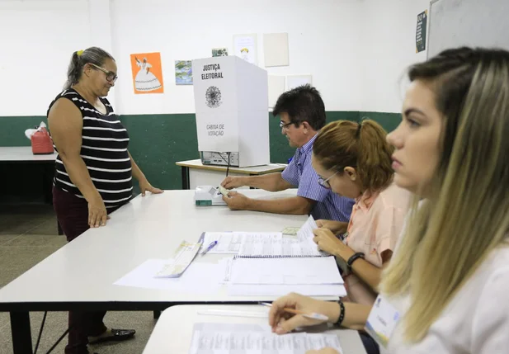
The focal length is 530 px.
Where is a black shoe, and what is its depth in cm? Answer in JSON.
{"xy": [115, 336], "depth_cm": 235.8}
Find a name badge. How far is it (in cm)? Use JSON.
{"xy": [382, 321], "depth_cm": 123.2}
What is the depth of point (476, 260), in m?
1.066
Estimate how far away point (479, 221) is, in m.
1.068
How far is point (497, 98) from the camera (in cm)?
104.8
